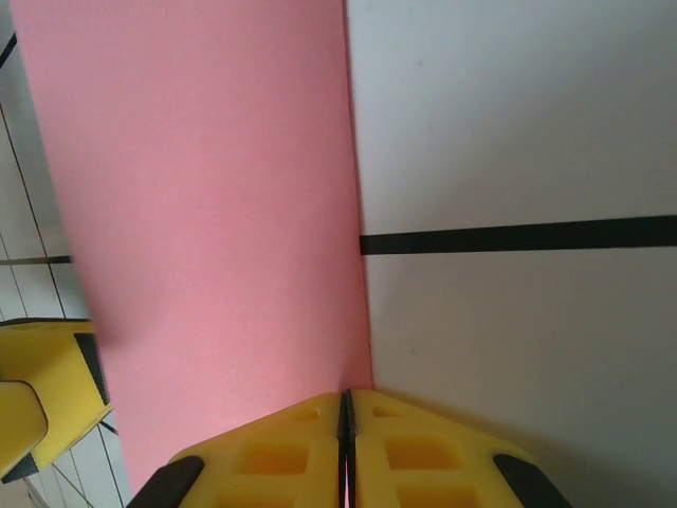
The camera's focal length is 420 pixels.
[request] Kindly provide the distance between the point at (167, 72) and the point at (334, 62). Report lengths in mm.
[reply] 48 mm
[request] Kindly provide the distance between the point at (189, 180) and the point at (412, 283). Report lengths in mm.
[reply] 62 mm
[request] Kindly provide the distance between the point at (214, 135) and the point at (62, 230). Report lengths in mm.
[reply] 153 mm
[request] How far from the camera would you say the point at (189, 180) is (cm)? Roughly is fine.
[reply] 10 cm
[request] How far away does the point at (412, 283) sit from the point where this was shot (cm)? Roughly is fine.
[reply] 8 cm
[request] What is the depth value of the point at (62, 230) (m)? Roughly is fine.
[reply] 0.21 m
